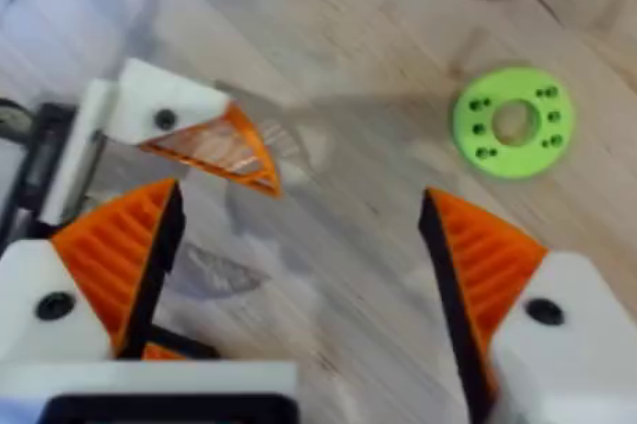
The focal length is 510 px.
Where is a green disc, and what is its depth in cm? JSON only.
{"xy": [519, 84], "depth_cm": 39.3}
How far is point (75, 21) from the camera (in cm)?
41.7
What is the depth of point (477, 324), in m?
0.12
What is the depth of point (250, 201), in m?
0.43
